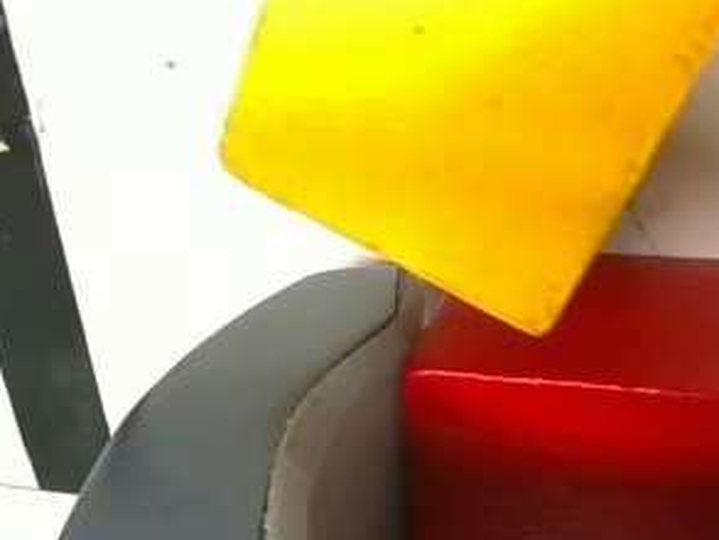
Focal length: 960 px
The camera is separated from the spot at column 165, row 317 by 16.4cm.
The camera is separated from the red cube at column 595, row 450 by 10.2cm.
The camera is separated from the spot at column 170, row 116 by 15.0cm.
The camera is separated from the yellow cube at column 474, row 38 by 9.1cm.
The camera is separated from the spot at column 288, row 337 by 10.5cm.
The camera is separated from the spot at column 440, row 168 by 9.7cm.
